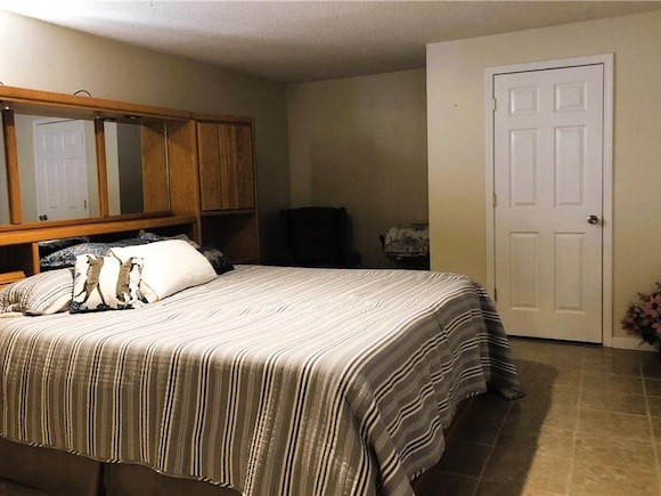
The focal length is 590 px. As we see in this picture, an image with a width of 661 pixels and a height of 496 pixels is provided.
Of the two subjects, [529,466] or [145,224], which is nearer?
[529,466]

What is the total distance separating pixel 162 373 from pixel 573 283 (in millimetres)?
3332

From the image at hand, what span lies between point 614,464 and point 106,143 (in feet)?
11.1

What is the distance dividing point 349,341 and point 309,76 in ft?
14.1

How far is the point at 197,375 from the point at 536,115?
337cm

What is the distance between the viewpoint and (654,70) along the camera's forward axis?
13.1 ft

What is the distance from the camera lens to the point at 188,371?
6.53 feet

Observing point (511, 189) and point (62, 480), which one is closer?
point (62, 480)

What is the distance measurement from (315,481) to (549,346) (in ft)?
10.2

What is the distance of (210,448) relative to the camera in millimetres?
1947

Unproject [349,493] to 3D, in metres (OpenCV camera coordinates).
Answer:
(0.05, 0.70, 1.67)

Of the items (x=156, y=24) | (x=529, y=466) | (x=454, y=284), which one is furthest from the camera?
(x=156, y=24)

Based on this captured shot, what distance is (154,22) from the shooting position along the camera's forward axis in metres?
3.68

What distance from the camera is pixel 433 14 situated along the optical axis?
12.4ft

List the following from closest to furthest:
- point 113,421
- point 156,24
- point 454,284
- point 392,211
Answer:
point 113,421, point 454,284, point 156,24, point 392,211

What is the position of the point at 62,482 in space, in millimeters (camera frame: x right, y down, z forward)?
(-1079, 944, 2347)

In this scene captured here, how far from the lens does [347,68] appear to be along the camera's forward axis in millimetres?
5464

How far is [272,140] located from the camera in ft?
19.7

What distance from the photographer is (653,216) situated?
408 cm

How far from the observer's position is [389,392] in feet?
6.26

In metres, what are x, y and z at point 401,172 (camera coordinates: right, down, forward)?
(0.70, -0.74, 5.80)

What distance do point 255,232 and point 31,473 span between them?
265 cm

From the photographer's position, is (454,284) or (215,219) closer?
(454,284)
